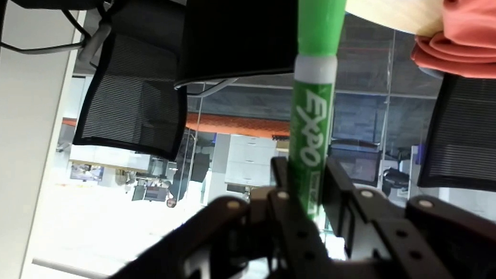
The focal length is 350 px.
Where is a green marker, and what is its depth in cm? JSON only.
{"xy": [322, 2], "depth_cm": 12.3}
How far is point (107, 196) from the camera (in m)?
4.789
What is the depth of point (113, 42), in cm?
142.2
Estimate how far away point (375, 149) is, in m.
3.873
